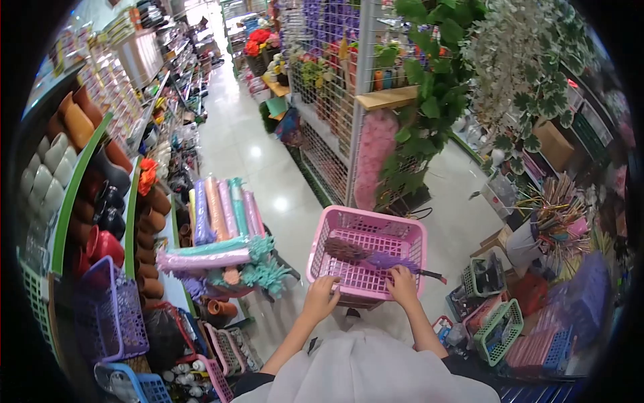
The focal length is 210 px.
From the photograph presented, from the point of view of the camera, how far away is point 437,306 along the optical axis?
4.095ft

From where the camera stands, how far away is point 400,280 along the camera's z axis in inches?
20.67

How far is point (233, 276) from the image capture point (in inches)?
20.36

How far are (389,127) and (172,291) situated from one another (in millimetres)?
1586

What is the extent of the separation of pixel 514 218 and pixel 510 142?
150.5 centimetres

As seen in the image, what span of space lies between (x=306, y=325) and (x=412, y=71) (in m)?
0.781

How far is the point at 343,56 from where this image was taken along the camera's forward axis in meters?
0.649

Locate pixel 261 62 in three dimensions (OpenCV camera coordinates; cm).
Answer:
(-67.1, -140.6, 168.7)

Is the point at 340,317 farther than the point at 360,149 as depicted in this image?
Yes

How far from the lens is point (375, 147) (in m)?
0.810

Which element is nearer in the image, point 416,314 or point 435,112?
point 416,314

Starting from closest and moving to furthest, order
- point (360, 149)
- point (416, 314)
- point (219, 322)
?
point (416, 314), point (360, 149), point (219, 322)

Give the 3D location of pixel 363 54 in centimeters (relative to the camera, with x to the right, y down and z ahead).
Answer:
(11.7, -46.5, 53.1)

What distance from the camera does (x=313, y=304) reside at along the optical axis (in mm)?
444

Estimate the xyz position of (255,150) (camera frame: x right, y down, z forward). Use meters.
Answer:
(-2.415, -1.681, 6.587)

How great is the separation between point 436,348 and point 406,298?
0.553 ft

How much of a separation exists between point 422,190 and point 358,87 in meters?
1.404

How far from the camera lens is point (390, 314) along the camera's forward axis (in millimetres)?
1232

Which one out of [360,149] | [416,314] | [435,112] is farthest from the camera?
[360,149]

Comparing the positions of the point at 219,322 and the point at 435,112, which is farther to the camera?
the point at 219,322

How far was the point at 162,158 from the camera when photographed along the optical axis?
120.1 cm

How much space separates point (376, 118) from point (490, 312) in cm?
142.0

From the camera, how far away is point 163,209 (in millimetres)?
951
